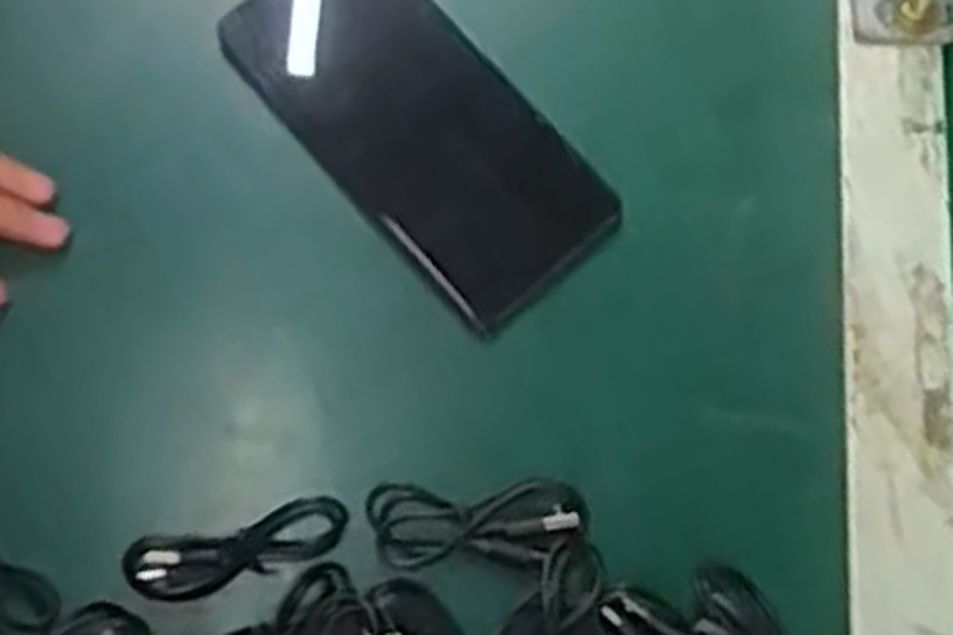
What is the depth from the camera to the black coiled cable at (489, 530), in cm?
46.5
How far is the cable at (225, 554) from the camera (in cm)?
46.9
